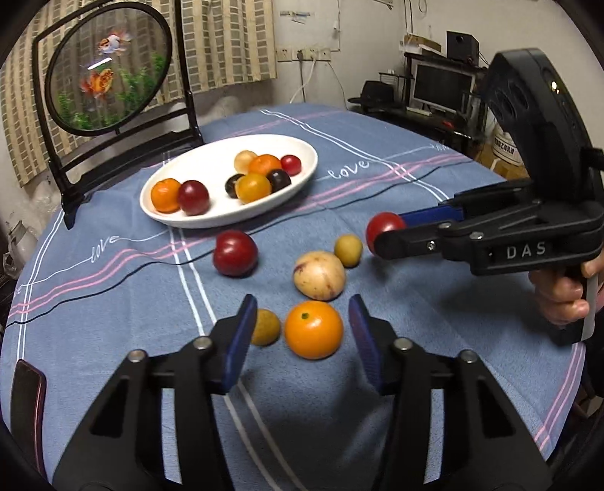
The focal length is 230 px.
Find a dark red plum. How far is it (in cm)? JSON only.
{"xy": [234, 252], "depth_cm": 17.9}
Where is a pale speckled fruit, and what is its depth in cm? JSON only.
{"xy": [319, 274], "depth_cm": 16.3}
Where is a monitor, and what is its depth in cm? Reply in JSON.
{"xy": [439, 88], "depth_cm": 103.4}
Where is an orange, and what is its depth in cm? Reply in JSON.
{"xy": [313, 329], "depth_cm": 12.4}
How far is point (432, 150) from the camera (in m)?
0.372
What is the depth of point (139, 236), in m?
0.245
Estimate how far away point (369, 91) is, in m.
1.076
